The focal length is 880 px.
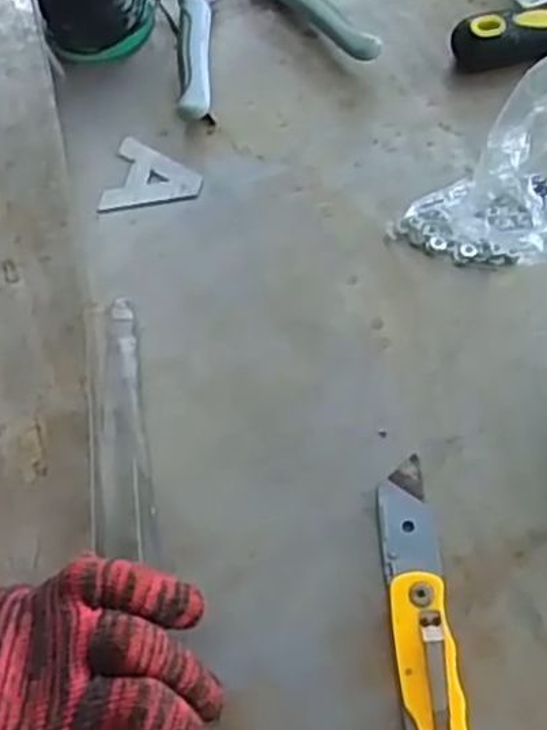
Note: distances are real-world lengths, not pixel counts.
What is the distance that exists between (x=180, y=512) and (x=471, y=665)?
0.155 meters

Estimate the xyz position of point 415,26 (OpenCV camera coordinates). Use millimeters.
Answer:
(92, -220, 557)

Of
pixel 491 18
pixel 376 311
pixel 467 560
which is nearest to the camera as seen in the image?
pixel 467 560

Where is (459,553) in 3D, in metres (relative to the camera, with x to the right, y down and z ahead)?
(0.090, 0.091, 0.421)

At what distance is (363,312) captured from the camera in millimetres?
476

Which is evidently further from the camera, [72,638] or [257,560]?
[257,560]

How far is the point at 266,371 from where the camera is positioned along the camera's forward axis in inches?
18.31

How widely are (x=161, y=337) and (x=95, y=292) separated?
46 mm

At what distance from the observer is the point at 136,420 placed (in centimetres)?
45.9

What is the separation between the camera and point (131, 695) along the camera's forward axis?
1.142ft

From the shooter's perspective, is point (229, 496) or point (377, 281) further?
point (377, 281)

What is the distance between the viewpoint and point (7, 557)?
0.437 metres

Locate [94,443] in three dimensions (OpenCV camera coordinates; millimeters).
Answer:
(-90, 39, 457)

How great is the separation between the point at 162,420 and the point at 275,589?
0.339 feet

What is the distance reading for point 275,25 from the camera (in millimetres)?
563

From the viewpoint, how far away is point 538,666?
397 mm

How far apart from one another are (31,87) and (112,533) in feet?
0.939

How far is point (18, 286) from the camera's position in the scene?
49.5 centimetres

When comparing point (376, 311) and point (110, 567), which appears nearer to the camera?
point (110, 567)

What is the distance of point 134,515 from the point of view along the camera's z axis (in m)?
0.438

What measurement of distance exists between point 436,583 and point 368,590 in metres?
0.032

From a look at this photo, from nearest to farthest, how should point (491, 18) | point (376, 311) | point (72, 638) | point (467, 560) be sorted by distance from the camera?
point (72, 638) → point (467, 560) → point (376, 311) → point (491, 18)

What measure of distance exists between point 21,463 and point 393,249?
0.748 ft
